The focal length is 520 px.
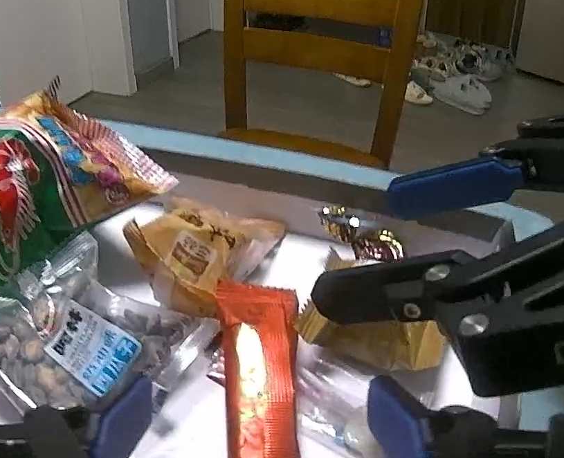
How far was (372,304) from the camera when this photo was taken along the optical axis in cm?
14.9

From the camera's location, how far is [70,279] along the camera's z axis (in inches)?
7.96

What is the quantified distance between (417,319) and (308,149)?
953mm

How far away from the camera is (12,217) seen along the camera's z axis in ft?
0.649

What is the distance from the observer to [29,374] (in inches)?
6.81

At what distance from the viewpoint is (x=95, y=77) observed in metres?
2.385

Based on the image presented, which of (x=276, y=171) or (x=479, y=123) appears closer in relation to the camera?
(x=276, y=171)

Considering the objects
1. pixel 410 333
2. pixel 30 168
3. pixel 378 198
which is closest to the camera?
pixel 410 333

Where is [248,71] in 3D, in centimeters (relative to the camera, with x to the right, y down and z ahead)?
(-17.4, -86.0, 271.5)

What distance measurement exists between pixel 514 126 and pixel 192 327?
2418mm

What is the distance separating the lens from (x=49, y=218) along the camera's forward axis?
0.212 m

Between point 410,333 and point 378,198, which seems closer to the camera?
point 410,333

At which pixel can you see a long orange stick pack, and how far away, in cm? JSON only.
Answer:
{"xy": [263, 400], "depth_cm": 15.4}

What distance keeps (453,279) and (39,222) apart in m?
0.172

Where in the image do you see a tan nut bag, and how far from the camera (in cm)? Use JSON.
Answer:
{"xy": [201, 255], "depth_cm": 20.3}

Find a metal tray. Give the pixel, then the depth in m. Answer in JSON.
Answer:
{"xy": [335, 193], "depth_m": 0.253}

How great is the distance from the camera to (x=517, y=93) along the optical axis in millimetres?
2617

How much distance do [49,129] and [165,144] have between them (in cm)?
15.7

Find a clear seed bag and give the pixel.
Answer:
[73, 338]

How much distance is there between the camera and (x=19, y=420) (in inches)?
6.93

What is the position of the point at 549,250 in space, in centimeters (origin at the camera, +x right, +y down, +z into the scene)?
(6.8, 0.5, 11.7)
